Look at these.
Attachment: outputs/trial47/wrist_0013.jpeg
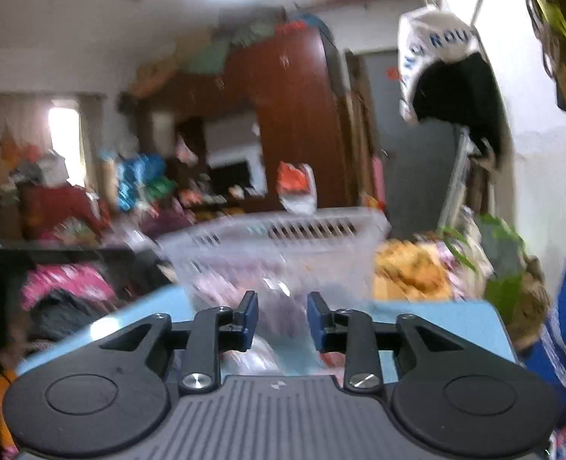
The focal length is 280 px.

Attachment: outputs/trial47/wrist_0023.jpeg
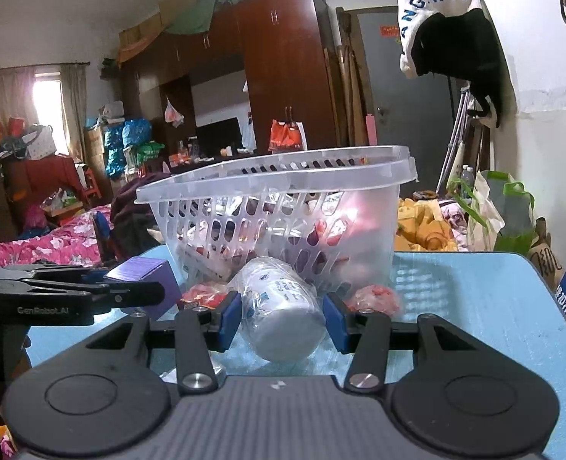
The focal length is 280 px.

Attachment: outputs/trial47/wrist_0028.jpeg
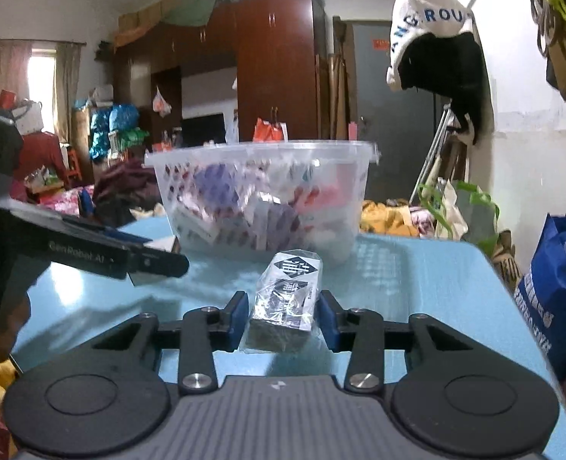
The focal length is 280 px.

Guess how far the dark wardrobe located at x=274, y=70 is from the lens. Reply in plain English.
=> Measured from the camera, the dark wardrobe located at x=274, y=70 is 231.3 cm away.
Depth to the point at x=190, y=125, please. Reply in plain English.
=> The distance from the camera to the point at x=190, y=125 is 304.1 cm.
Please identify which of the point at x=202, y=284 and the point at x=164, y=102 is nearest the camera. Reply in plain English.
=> Of the point at x=202, y=284 and the point at x=164, y=102, the shallower in depth is the point at x=202, y=284.
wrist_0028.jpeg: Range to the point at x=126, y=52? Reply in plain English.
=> The estimated depth of the point at x=126, y=52 from the camera is 274.2 cm.
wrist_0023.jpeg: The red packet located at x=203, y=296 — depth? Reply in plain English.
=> Relative to the camera, the red packet located at x=203, y=296 sits at a depth of 25.7 cm.
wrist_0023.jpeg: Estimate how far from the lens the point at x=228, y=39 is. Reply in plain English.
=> Relative to the camera, the point at x=228, y=39 sits at a depth of 231.6 cm.
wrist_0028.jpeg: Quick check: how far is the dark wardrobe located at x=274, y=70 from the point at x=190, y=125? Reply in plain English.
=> The straight-line distance between the dark wardrobe located at x=274, y=70 and the point at x=190, y=125 is 125.9 cm.
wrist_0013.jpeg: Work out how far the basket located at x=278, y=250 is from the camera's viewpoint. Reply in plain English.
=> From where the picture was taken, the basket located at x=278, y=250 is about 26.4 cm away.
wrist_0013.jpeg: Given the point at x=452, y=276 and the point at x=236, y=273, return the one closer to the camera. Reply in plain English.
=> Comparing the point at x=452, y=276 with the point at x=236, y=273, the nearer to the camera is the point at x=236, y=273.
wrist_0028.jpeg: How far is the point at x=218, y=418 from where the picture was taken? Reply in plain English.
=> Seen from the camera, the point at x=218, y=418 lies at a depth of 4.6 cm.
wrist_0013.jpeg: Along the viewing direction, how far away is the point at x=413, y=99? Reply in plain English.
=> The point at x=413, y=99 has a depth from the camera of 107.7 cm.
